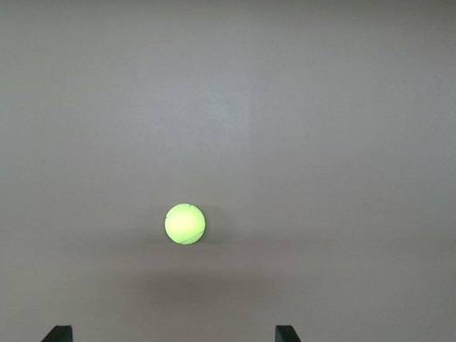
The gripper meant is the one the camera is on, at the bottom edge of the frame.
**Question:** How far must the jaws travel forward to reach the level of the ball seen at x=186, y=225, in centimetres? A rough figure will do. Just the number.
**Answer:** 38

